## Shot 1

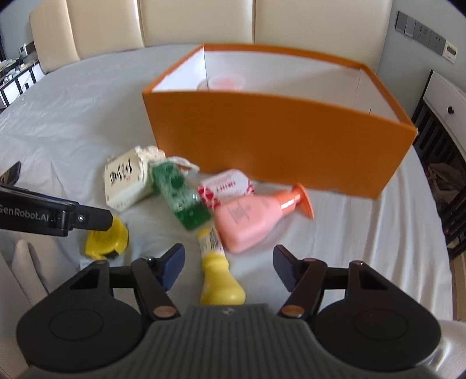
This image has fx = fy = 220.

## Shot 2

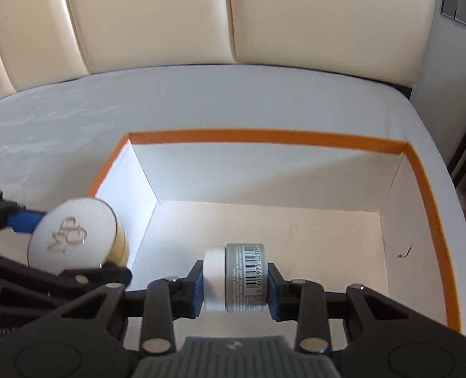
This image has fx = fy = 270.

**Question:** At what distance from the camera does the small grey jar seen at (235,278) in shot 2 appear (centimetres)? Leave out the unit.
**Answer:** 11.8

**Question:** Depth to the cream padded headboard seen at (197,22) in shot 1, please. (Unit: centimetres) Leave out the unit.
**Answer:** 61.4

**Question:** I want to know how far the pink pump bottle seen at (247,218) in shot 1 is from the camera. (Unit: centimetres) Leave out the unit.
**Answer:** 19.7

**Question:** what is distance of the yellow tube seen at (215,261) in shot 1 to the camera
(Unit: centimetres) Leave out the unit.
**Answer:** 18.8

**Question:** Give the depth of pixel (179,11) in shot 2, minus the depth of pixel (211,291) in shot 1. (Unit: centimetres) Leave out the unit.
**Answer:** 36.7

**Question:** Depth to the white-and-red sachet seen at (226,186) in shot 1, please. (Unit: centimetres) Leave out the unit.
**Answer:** 24.1

